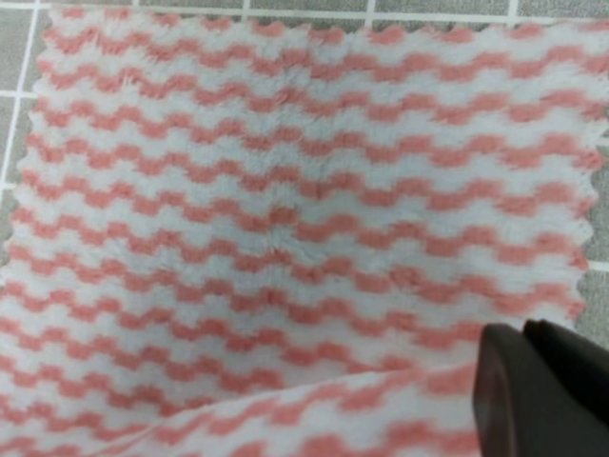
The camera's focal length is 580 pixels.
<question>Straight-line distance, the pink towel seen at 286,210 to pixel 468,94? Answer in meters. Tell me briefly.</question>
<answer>Pixel 468,94 lies at a distance from the pink towel seen at 286,210 of about 0.07 meters.</answer>
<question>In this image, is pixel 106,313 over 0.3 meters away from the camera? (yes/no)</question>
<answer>no</answer>
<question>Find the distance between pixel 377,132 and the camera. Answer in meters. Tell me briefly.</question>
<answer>The camera is separated from pixel 377,132 by 0.20 meters.</answer>
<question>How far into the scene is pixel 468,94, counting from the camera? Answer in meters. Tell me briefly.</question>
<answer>The camera sees pixel 468,94 at a depth of 0.19 meters.</answer>
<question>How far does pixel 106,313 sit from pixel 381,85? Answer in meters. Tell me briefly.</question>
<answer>The 3D distance between pixel 381,85 and pixel 106,313 comes to 0.13 meters.</answer>
